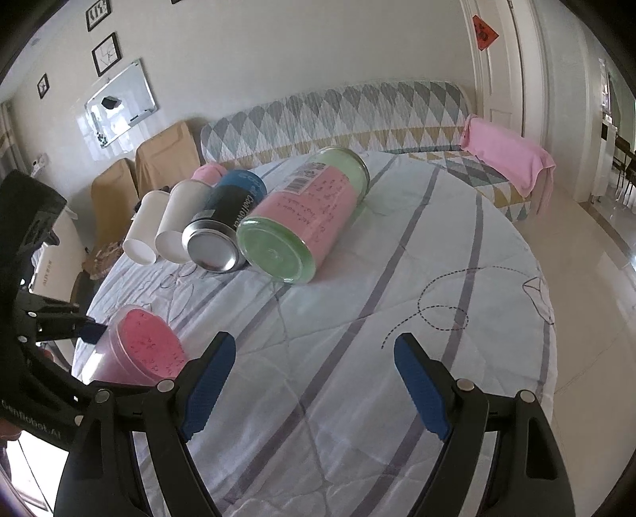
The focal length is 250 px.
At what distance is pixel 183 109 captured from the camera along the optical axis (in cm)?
108.0

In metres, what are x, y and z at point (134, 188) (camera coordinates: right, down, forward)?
(-1.225, -0.575, 1.273)

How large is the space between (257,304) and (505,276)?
19.1 cm

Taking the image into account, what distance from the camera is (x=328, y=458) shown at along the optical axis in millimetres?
96

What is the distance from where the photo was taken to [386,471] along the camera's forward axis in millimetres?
84

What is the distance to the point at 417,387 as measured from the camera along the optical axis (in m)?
0.082

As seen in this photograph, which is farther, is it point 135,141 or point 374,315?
point 135,141

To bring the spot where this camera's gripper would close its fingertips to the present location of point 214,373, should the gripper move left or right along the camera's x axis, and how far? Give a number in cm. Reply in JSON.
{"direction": "left", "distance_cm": 4.1}

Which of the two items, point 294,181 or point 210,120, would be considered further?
point 210,120

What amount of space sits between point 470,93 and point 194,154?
184.0 centimetres

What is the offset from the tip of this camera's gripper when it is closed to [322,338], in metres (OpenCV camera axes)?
(0.005, 0.004, 0.020)

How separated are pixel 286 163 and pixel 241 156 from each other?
3.069ft

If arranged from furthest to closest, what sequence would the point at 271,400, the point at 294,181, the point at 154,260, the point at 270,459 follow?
the point at 154,260 → the point at 294,181 → the point at 271,400 → the point at 270,459

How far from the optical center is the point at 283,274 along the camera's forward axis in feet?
0.604

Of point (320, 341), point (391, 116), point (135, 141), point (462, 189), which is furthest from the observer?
point (135, 141)

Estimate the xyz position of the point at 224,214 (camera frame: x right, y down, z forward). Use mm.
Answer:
(-76, -49, 195)

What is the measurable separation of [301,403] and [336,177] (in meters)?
0.165

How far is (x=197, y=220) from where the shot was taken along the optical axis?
7.39 inches

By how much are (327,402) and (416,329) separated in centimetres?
6.7

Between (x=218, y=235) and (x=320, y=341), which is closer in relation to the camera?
(x=320, y=341)

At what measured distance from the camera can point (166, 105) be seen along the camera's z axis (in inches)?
40.61

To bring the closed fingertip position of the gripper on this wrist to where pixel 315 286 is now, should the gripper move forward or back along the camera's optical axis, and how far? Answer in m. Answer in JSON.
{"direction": "forward", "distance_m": 0.052}

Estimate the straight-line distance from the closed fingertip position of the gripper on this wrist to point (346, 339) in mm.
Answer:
24

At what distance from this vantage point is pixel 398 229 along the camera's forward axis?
0.204m

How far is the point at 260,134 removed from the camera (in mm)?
1100

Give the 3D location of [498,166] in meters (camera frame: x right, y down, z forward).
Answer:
(0.908, -0.522, 0.863)

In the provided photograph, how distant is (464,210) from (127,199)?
1.882 metres
